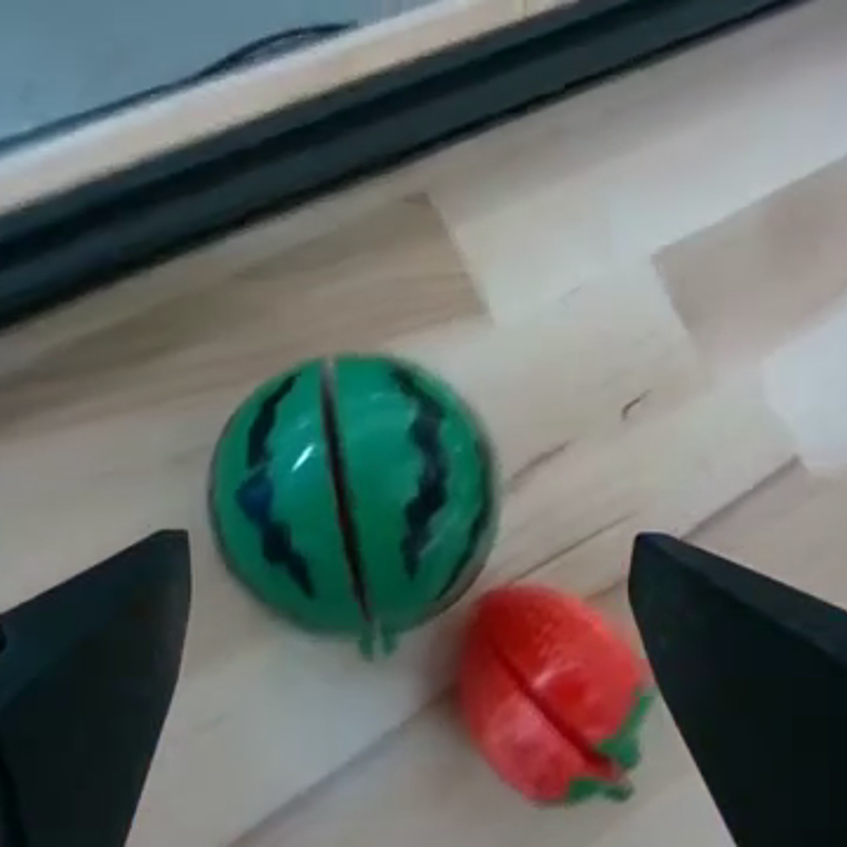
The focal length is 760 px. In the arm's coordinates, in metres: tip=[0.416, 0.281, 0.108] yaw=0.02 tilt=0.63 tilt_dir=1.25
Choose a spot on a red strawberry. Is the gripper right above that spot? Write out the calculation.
Red strawberry: at (549, 690)
Where the gripper would land: (359, 575)
Error right in the image ≈ 0.048 m
Error up in the image ≈ -0.023 m
Image right, in the arm's axes = (cos(yaw), sin(yaw)) = (cos(0.02), sin(0.02)) = (1.000, 0.020)
Image up, in the arm's axes = (-sin(yaw), cos(yaw)) = (-0.020, 1.000)
Move = error right × image right + error up × image up = 0.048 × (1.000, 0.020) + (-0.023) × (-0.020, 1.000) = (0.048, -0.022) m
New position = tip + move = (0.416, 0.281) + (0.048, -0.022) = (0.464, 0.259) m
Distance to move = √(0.048² + (-0.022)²) = 0.053 m
Lined up (within 0.02 m)? 0.053 ≥ 0.02, so no
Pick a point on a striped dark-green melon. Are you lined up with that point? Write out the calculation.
Striped dark-green melon: at (356, 492)
Where the gripper would land: (359, 575)
Error right in the image ≈ -0.002 m
Error up in the image ≈ 0.015 m
Image right, in the arm's axes = (cos(yaw), sin(yaw)) = (cos(0.02), sin(0.02)) = (1.000, 0.020)
Image up, in the arm's axes = (-sin(yaw), cos(yaw)) = (-0.020, 1.000)
Move = error right × image right + error up × image up = -0.002 × (1.000, 0.020) + 0.015 × (-0.020, 1.000) = (-0.002, 0.015) m
New position = tip + move = (0.416, 0.281) + (-0.002, 0.015) = (0.414, 0.296) m
Distance to move = √((-0.002)² + 0.015²) = 0.015 m
Lined up (within 0.02 m)? 0.015 < 0.02, so yes
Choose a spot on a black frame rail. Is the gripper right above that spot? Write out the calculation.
Black frame rail: at (175, 212)
Where the gripper would land: (359, 575)
Error right in the image ≈ -0.037 m
Error up in the image ≈ 0.087 m
Image right, in the arm's axes = (cos(yaw), sin(yaw)) = (cos(0.02), sin(0.02)) = (1.000, 0.020)
Image up, in the arm's axes = (-sin(yaw), cos(yaw)) = (-0.020, 1.000)
Move = error right × image right + error up × image up = -0.037 × (1.000, 0.020) + 0.087 × (-0.020, 1.000) = (-0.039, 0.086) m
New position = tip + move = (0.416, 0.281) + (-0.039, 0.086) = (0.377, 0.367) m
Distance to move = √((-0.039)² + 0.086²) = 0.094 m
Lined up (within 0.02 m)? 0.094 ≥ 0.02, so no
